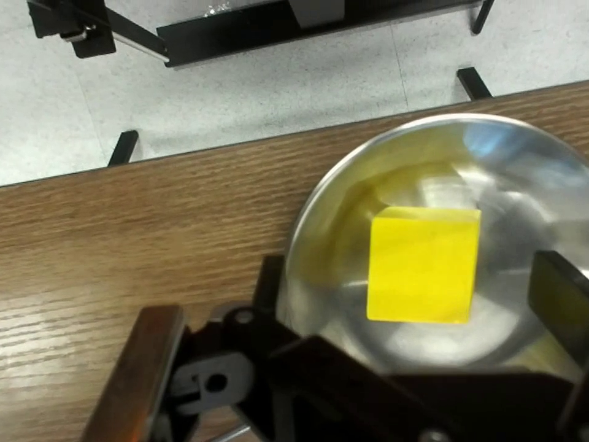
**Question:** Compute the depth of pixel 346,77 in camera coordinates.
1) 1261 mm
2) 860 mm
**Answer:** 2)

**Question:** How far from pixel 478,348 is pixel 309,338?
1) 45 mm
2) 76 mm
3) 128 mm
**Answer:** 3)

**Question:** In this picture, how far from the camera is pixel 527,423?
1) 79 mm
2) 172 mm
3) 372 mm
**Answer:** 1)

